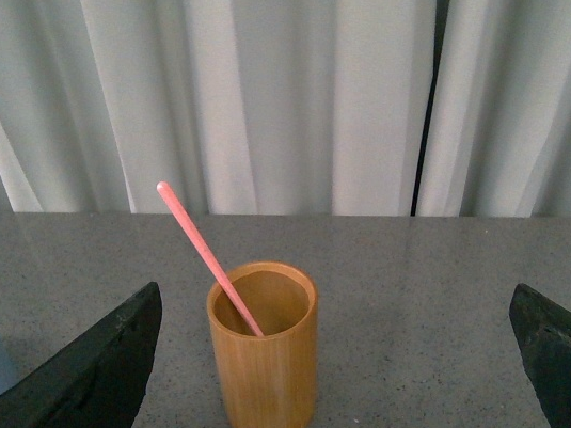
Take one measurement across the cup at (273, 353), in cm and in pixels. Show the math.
Actual size ~ 7.4 cm
Opposite edges: (215, 353), (316, 353)
Size in pixels = 316 - 215 = 101 px
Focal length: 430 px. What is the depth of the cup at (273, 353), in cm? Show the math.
Distance from the camera = focal length * actual size / size in pixels = 430 * 7.4 / 101 = 31.5 cm
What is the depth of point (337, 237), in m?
0.59
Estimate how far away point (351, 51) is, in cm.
52.2
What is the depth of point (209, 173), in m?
0.63
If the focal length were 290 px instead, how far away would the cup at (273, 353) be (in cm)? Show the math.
Distance from the camera = focal length * actual size / size in pixels = 290 * 7.4 / 101 = 21.2 cm
